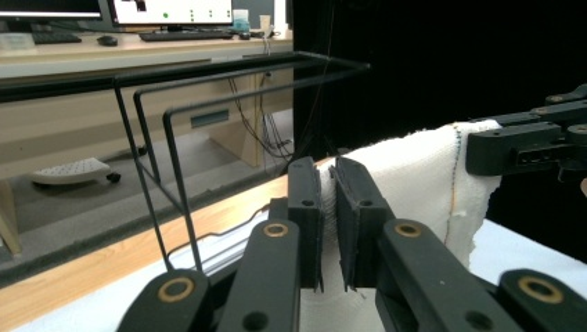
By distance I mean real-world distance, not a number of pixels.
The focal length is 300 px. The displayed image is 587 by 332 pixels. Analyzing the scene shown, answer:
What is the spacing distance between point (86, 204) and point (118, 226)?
0.28 m

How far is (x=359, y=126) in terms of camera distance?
5.298 feet

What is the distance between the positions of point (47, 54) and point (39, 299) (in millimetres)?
999

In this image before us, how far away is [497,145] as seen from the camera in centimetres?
14.7

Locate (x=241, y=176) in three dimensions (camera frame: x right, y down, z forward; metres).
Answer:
(-0.307, 0.060, 1.764)

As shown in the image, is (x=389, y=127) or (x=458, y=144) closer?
(x=458, y=144)

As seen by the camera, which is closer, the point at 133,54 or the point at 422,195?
the point at 422,195

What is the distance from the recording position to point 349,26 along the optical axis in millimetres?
1395

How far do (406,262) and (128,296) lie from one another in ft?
1.30

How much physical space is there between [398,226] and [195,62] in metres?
1.44

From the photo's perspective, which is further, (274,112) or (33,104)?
(274,112)

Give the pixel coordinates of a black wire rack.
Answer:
(208, 104)

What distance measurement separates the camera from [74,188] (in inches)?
62.43

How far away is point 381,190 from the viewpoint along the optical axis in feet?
0.41

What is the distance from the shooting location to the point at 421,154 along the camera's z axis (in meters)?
0.15

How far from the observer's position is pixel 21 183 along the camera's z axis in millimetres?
1604

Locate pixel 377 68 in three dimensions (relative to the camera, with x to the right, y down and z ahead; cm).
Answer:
(39.7, -46.7, 143.1)

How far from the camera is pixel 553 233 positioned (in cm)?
100.4
